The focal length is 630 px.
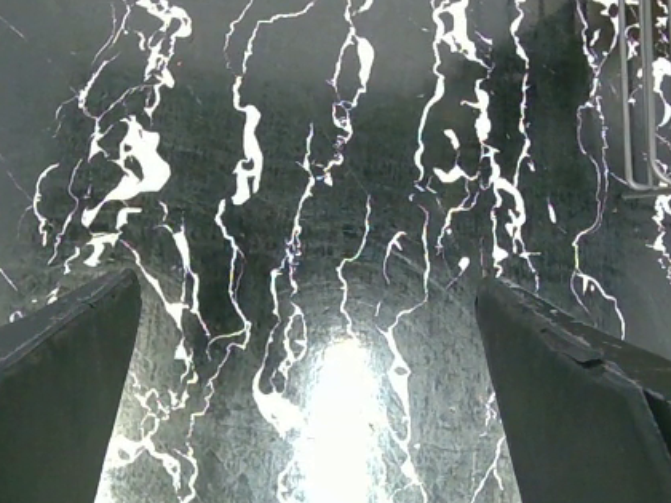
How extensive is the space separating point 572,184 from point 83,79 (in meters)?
0.268

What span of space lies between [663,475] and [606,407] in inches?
0.58

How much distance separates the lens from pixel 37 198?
11.59 inches

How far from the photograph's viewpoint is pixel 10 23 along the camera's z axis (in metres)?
0.299

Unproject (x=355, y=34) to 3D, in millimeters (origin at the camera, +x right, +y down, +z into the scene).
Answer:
(11, -119, 334)

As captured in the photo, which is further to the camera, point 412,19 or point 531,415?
point 412,19

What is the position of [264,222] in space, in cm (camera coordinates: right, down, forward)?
(-3.6, -1.5, 31.5)

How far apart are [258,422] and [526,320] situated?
0.688ft

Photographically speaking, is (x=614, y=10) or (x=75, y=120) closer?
(x=75, y=120)

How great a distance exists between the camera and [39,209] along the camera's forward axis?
0.965 feet

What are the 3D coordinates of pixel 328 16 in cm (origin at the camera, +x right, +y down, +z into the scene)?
(-0.4, -12.8, 33.2)

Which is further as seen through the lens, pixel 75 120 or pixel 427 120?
pixel 427 120

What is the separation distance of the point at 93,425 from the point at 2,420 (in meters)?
0.037

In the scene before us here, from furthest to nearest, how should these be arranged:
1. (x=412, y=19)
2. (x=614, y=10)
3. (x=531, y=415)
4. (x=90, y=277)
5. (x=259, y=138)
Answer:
(x=614, y=10) → (x=412, y=19) → (x=259, y=138) → (x=90, y=277) → (x=531, y=415)

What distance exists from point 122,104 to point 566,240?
0.247m

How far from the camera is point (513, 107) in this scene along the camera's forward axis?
13.70 inches

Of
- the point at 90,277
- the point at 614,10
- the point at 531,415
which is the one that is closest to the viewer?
the point at 531,415

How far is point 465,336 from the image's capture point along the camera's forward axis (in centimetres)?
32.9

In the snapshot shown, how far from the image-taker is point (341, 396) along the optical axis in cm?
31.4

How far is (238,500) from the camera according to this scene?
0.984 feet

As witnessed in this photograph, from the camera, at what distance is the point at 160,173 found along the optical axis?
1.007ft

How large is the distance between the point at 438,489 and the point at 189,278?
16.2 centimetres

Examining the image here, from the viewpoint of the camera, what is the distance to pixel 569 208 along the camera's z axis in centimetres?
34.8
